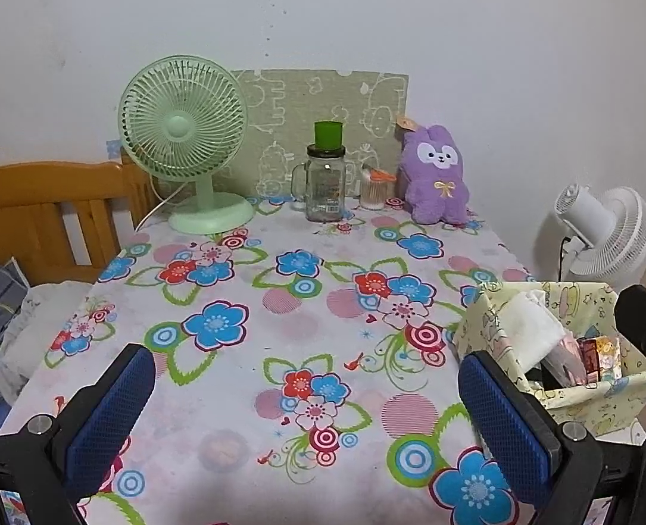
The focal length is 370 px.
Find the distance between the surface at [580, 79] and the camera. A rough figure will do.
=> That's 69 cm.
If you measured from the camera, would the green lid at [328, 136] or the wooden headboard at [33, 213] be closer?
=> It's the green lid.
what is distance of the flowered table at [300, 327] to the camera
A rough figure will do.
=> Roughly 45 cm from the viewpoint.
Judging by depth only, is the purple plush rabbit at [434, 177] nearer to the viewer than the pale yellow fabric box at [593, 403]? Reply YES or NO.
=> NO
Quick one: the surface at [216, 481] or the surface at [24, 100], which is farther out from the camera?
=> It's the surface at [24, 100].
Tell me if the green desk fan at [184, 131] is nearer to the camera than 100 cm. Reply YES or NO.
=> YES
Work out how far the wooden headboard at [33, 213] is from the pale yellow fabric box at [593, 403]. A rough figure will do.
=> The distance is about 114 cm.
